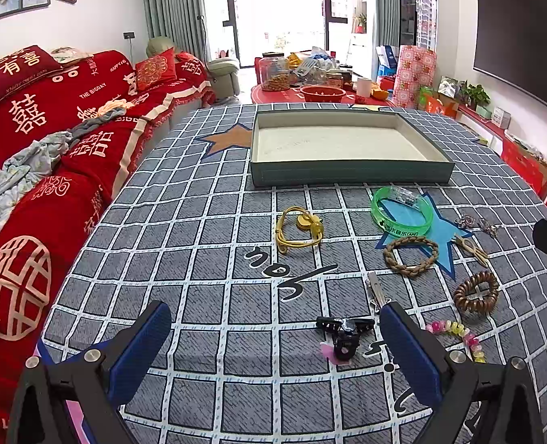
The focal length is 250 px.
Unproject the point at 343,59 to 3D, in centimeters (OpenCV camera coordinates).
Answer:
(136.1, -321.1, 400.9)

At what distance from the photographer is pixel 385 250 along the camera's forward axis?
0.22 meters

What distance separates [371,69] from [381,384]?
3830 millimetres

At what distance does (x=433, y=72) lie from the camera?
1904 mm

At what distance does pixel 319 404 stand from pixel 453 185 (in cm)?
34.5

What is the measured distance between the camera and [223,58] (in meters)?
2.65

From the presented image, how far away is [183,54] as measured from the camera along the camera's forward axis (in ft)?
7.26

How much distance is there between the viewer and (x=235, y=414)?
126mm

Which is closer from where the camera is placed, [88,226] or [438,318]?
[438,318]

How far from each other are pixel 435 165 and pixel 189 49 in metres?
3.55

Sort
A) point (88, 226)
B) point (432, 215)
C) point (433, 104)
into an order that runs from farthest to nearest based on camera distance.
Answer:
point (433, 104), point (88, 226), point (432, 215)

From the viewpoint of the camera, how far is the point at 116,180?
88.0 centimetres

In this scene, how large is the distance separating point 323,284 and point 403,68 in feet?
9.26

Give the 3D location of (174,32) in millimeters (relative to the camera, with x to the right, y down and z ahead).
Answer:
(-1323, -2578, 2448)

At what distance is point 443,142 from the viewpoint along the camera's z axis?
16.48 inches

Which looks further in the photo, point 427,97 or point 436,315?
point 427,97

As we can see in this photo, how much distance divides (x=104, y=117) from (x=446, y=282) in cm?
149.7

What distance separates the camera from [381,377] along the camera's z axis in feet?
0.45

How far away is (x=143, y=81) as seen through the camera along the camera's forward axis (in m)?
1.75

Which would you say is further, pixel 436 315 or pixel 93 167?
pixel 93 167

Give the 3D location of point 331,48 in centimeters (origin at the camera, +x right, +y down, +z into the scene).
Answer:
(111.5, -336.6, 388.9)

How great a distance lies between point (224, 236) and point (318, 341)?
0.459 feet

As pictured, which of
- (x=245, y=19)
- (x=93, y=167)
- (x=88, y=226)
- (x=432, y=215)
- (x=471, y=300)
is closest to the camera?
(x=471, y=300)
